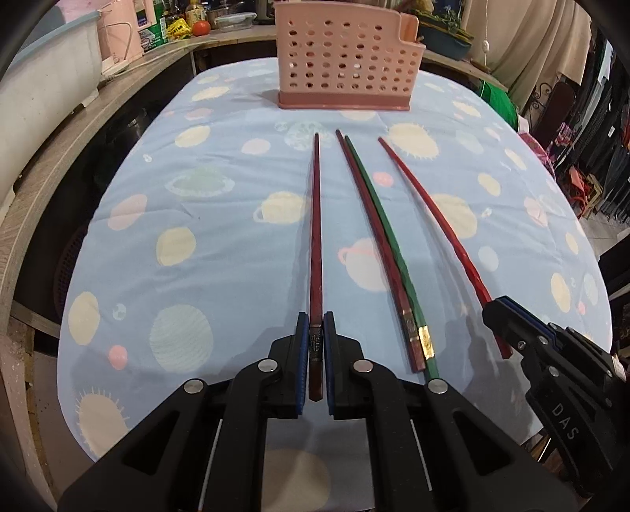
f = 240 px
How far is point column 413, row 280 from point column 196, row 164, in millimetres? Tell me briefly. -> Straight-line distance, point column 413, row 280 to point column 196, row 164: 219 mm.
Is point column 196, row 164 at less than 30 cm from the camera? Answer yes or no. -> Yes.
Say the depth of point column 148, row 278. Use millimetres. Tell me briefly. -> From the viewpoint of this photo, point column 148, row 278 is 147 mm away.
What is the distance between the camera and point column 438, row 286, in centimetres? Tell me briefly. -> Relative to the camera, point column 438, row 286 sits at a depth of 15.5 cm.
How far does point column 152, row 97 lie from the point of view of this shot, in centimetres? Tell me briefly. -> Point column 152, row 97 is at a depth of 42.8 cm.
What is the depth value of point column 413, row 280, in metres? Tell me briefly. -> In camera coordinates, point column 413, row 280 has a depth of 0.157 m.
